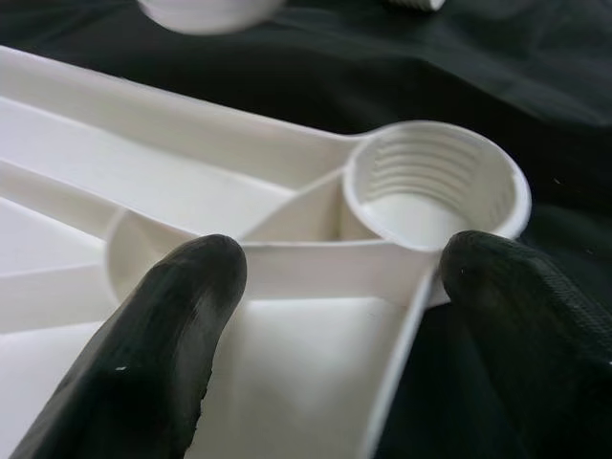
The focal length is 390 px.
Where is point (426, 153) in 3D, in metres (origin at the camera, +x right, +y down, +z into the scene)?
(0.043, -0.028, 0.142)

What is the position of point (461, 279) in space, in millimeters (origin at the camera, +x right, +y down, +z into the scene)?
(36, 12, 92)

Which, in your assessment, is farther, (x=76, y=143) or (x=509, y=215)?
(x=76, y=143)

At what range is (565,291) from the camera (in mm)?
65

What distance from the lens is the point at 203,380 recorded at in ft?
0.25

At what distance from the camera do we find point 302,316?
130 mm

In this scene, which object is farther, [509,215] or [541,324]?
[509,215]

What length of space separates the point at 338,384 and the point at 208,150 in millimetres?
125

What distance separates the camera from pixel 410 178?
14.6 centimetres

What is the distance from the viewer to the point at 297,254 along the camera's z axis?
122 millimetres

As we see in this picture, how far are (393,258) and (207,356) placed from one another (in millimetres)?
62

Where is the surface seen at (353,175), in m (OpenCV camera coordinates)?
(0.016, -0.019, 0.139)

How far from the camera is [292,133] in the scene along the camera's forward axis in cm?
16.2

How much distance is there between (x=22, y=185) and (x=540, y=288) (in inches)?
7.79

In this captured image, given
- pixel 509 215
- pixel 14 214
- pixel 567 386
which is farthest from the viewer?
pixel 14 214

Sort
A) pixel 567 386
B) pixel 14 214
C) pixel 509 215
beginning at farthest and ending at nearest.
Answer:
1. pixel 14 214
2. pixel 509 215
3. pixel 567 386

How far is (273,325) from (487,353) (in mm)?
69

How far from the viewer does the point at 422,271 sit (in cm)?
11.4

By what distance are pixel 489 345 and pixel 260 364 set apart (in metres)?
0.07

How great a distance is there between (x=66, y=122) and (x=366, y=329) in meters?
0.20

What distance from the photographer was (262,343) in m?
0.12

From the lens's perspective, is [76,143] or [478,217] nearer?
[478,217]

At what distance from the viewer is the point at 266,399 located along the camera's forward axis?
115 mm
